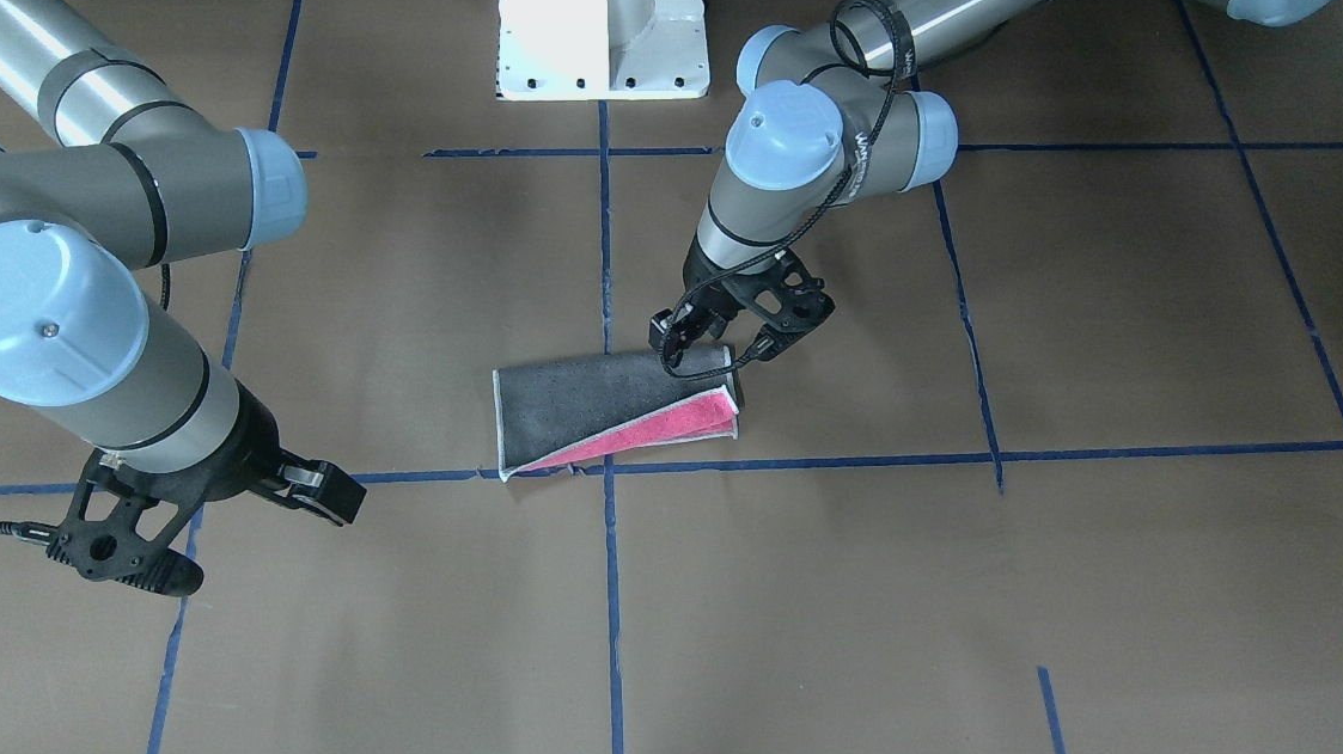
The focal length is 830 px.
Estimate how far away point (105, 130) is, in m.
0.51
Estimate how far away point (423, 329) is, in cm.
88.6
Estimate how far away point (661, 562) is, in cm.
80.1
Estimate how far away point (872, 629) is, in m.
0.78
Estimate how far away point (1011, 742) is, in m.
0.74
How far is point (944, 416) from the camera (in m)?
0.88
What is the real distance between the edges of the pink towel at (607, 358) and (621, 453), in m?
0.11
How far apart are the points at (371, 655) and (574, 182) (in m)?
0.55
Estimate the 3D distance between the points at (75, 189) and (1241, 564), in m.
1.01
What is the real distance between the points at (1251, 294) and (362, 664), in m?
1.04
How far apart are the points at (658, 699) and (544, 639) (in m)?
0.12
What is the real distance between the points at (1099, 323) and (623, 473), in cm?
56.0
